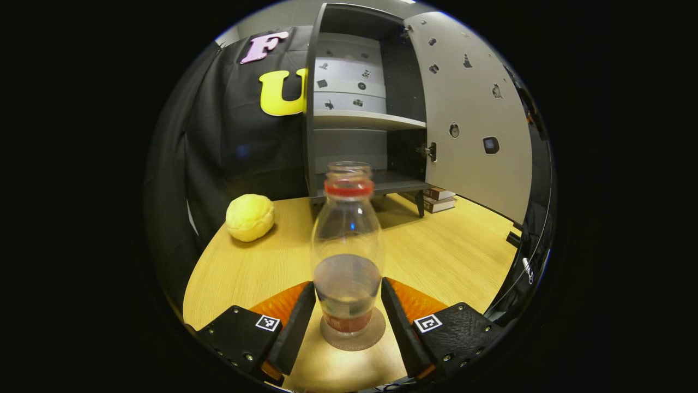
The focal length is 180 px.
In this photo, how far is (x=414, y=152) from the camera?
0.533 metres

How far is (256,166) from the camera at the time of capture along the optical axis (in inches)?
28.49

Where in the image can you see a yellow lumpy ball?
(250,217)

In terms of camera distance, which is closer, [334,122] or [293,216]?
[334,122]

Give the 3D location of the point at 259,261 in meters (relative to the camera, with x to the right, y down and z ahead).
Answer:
(-0.205, 0.165, 0.344)

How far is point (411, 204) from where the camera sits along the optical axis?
2.287 feet

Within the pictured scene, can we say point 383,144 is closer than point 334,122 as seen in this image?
No

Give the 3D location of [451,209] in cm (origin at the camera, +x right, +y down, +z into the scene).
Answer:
(42.2, 5.1, 62.2)

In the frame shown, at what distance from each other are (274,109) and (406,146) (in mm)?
604

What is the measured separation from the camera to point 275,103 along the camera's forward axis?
637 millimetres

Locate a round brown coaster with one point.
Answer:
(351, 338)

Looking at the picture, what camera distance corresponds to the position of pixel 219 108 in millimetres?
556

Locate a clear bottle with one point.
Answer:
(347, 239)

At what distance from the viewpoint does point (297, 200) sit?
0.771m

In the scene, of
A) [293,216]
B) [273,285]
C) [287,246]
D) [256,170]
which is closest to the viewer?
[273,285]

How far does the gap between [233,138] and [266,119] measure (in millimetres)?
191

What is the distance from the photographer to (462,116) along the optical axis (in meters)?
0.316

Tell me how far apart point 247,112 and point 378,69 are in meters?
0.643

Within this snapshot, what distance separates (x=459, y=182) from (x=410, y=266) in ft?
0.855

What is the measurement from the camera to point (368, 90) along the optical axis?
23.53 inches

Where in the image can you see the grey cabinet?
(349, 118)

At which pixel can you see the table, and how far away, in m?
[446, 256], 0.355 m
